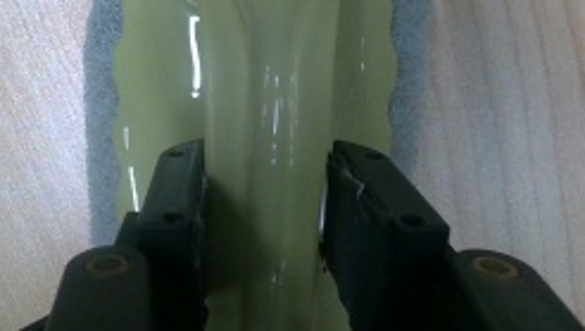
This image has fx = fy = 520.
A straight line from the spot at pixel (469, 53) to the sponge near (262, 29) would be 8.2 cm long.
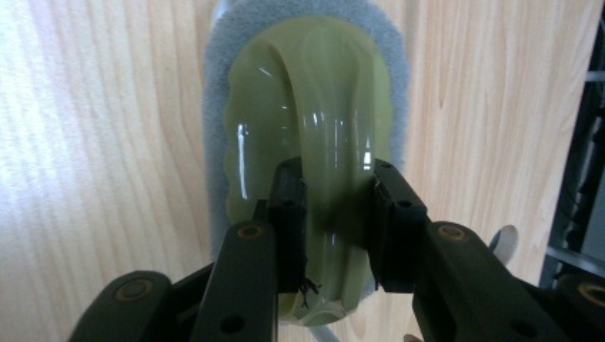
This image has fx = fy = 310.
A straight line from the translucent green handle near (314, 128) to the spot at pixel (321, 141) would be 0.4 cm long.
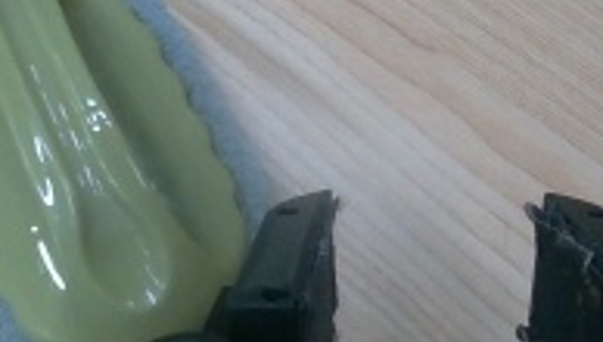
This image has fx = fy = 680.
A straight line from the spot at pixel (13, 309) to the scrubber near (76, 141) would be 4.3 cm long.
